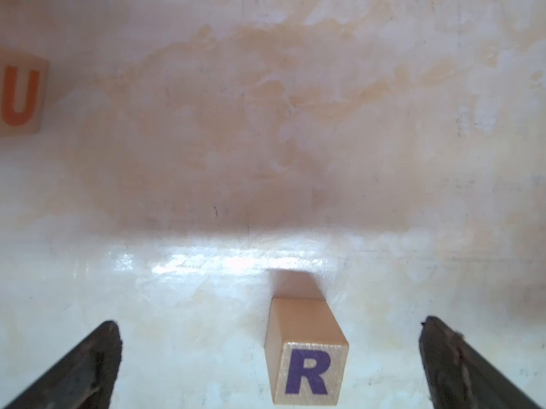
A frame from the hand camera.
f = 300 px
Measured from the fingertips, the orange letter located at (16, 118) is 11.3 cm away.
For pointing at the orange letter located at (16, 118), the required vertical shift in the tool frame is up.
